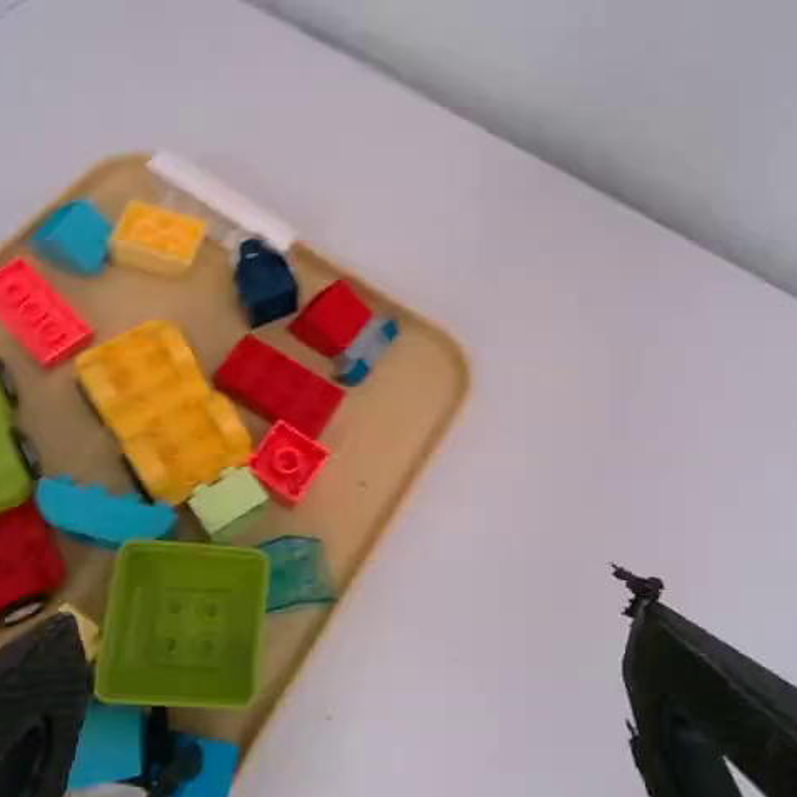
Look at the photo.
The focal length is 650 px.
The width of the blue block at pixel x=74, y=235 is 1.6in.
Width-wise, the small yellow block at pixel x=155, y=239 comes in at 2.0in.
The distance between the lens and the blue block at pixel x=74, y=235 is 14.2in.
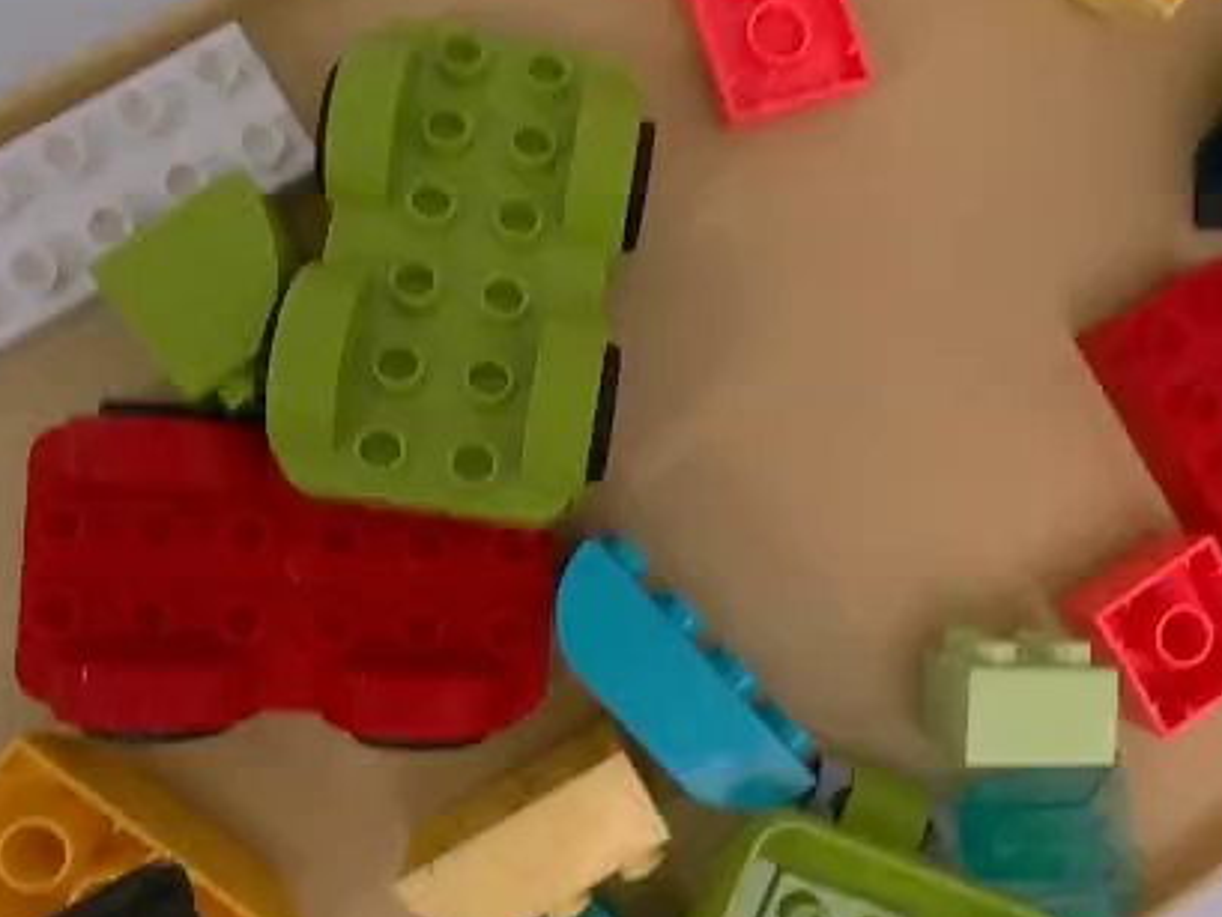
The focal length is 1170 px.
The width of the green car at pixel x=449, y=276 is 2.0in.
The distance between the lens and the long white brick at pixel x=52, y=213 is 8.7in.
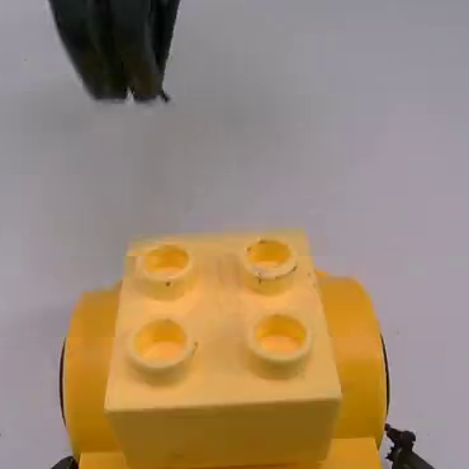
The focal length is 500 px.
The width of the pale yellow block at pixel x=222, y=430 is 1.2in.
The distance between the lens and the pale yellow block at pixel x=222, y=430 is 2.7in.
